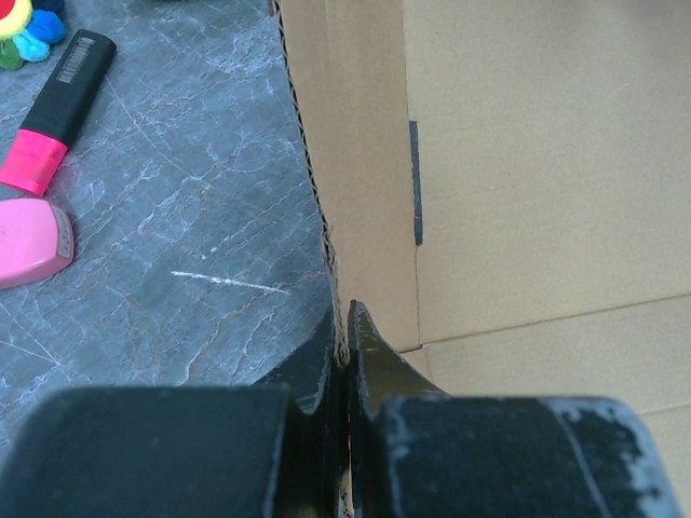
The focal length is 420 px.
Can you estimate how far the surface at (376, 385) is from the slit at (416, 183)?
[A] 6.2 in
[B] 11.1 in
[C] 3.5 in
A
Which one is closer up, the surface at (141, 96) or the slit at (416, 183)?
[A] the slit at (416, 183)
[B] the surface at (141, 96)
A
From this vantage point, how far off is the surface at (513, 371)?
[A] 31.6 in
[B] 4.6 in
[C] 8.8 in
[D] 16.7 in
C
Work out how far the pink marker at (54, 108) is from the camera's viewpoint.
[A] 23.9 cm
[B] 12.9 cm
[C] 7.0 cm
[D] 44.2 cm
A
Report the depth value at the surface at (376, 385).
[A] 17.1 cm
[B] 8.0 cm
B
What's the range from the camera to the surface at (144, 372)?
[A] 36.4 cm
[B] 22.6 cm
B
